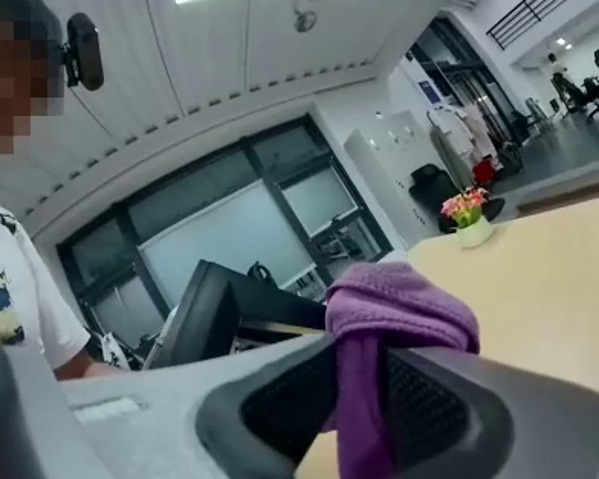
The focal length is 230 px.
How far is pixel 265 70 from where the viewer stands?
2118 mm

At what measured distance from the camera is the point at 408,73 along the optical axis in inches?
115.75

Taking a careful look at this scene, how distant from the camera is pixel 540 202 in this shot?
1.344 meters

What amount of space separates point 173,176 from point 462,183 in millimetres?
3559

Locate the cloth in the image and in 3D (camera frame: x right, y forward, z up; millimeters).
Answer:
[388,299], at (39, 96, -27)

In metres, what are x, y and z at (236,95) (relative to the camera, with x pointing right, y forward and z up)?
(-0.742, 2.286, 1.522)

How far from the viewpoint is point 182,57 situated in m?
1.519

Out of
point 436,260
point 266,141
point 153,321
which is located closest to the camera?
point 436,260

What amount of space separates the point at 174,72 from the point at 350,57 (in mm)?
2057

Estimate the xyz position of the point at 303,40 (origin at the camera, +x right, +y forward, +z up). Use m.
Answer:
(-0.067, 1.886, 1.963)

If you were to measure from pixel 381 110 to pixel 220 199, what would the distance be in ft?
7.650

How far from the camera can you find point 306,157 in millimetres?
2829

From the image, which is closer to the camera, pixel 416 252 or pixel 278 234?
pixel 416 252

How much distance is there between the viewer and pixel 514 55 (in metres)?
3.267

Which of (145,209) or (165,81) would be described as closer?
(165,81)

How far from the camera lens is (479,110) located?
331.9 cm

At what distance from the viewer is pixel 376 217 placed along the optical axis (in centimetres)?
271.0

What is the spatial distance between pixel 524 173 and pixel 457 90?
243.4 cm
